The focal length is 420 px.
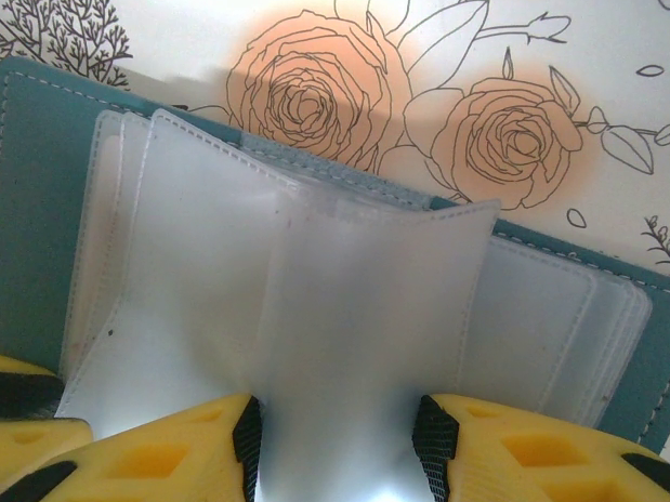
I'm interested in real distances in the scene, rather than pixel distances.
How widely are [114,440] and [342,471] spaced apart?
4.4 cm

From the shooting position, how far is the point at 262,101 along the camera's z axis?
92 millimetres

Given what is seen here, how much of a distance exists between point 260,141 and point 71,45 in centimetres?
5.2

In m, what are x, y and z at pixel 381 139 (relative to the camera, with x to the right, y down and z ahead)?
(0.010, -0.024, 0.089)

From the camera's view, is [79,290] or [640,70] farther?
[79,290]

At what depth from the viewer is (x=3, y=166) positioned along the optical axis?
9.9 cm

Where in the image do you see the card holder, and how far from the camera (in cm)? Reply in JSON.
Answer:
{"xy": [34, 239], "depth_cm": 10.0}

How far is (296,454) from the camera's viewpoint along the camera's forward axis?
88 millimetres

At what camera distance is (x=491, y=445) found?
6.5cm

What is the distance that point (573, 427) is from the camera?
7.0cm

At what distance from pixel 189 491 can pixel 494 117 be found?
8.3cm

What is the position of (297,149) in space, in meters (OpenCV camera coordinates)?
(-0.008, -0.022, 0.091)

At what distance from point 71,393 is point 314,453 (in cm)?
6.1

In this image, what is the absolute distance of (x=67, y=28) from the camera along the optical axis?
99mm

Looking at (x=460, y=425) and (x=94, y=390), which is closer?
(x=460, y=425)

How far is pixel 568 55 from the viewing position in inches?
3.13

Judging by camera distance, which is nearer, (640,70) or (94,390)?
(640,70)

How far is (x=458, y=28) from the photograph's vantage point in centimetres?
8.3
